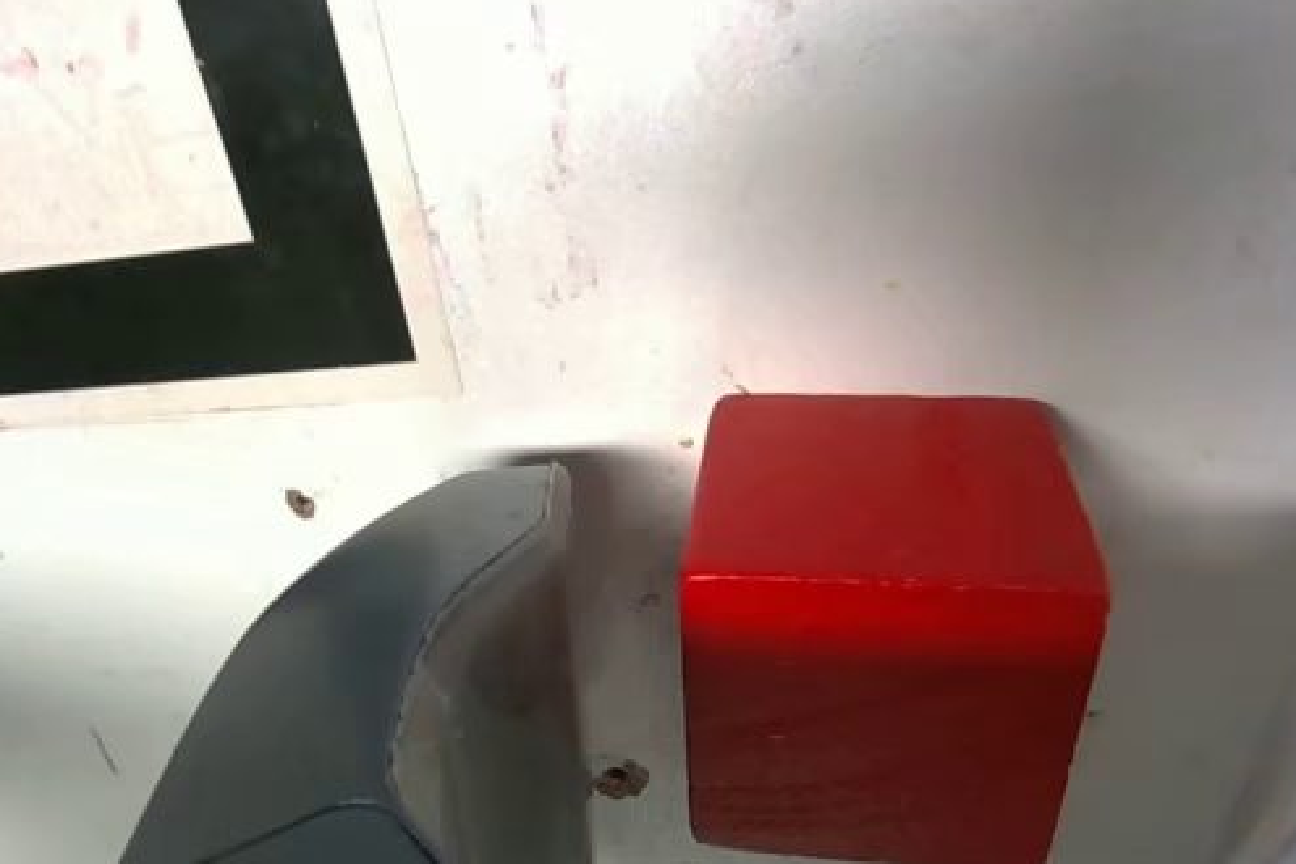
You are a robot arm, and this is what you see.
Input: How wide should I open the fingers to get around the red cube?
Output: 4.0 centimetres
Input: What distance is the red cube from the camera at?
Output: 10.0 centimetres
Input: How long would the red cube be if I held it up to a ruler?
Output: 5.6 centimetres
